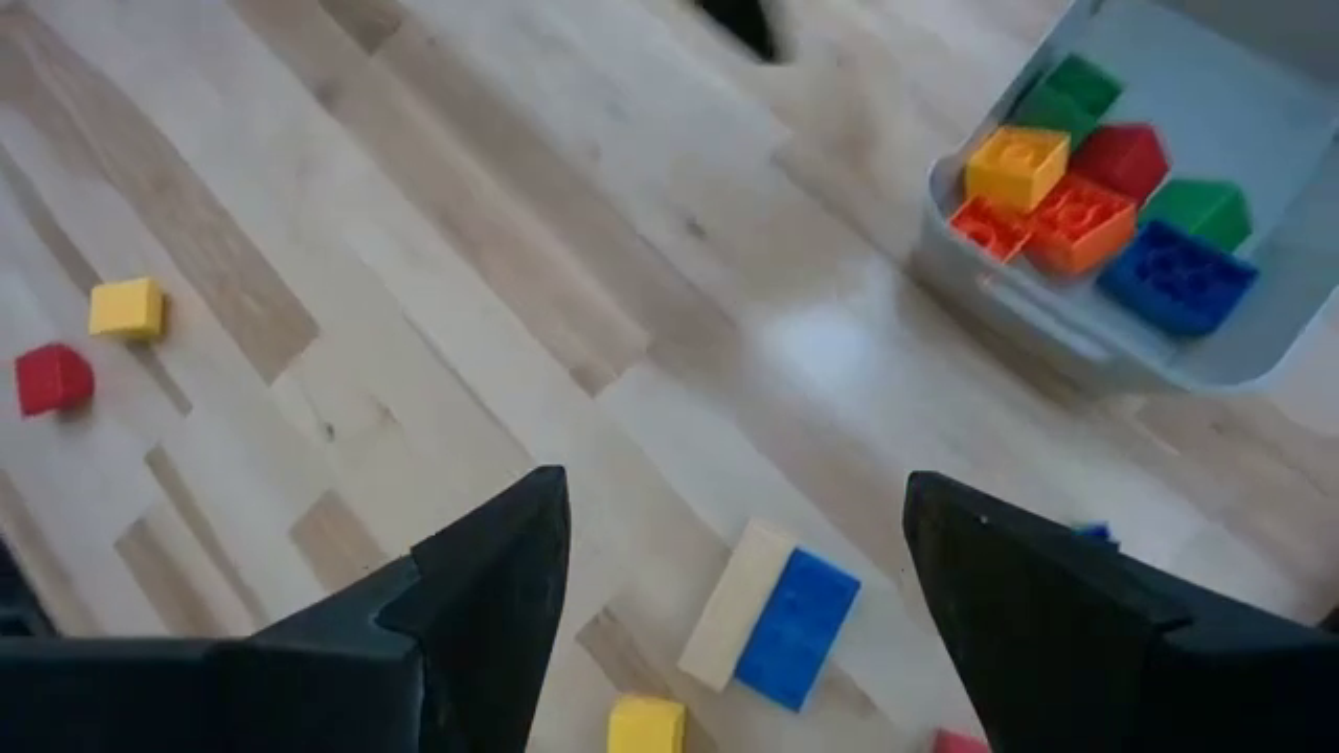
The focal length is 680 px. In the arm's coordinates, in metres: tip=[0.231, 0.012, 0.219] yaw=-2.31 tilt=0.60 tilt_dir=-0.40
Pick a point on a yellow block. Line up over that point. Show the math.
Yellow block: pixel (1019, 160)
Spot straight below the gripper: (806, 511)
Error right in the picture ≈ 0.102 m
Error up in the picture ≈ 0.154 m
Picture right, in the arm's axes = (cos(yaw), sin(yaw)) = (cos(-2.31), sin(-2.31)) = (-0.674, -0.739)
Picture up, in the arm's axes = (-sin(yaw), cos(yaw)) = (0.739, -0.674)
Move = error right · picture right + error up · picture up = 0.102 · (-0.674, -0.739) + 0.154 · (0.739, -0.674) = (0.045, -0.179) m
New position = tip + move = (0.231, 0.012) + (0.045, -0.179) = (0.276, -0.167) m
Length of the move = √(0.045² + (-0.179)²) = 0.185 m
Lined up before the move (within 0.02 m)? 0.185 ≥ 0.02, so no
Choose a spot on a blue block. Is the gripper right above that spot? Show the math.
Blue block: pixel (816, 588)
Spot straight below the gripper: (806, 511)
Error right in the picture ≈ 0.003 m
Error up in the picture ≈ -0.035 m
Picture right, in the arm's axes = (cos(yaw), sin(yaw)) = (cos(-2.31), sin(-2.31)) = (-0.674, -0.739)
Picture up, in the arm's axes = (-sin(yaw), cos(yaw)) = (0.739, -0.674)
Move = error right · picture right + error up · picture up = 0.003 · (-0.674, -0.739) + (-0.035) · (0.739, -0.674) = (-0.028, 0.021) m
New position = tip + move = (0.231, 0.012) + (-0.028, 0.021) = (0.203, 0.033) m
Length of the move = √((-0.028)² + 0.021²) = 0.035 m
Lined up (within 0.02 m)? 0.035 ≥ 0.02, so no
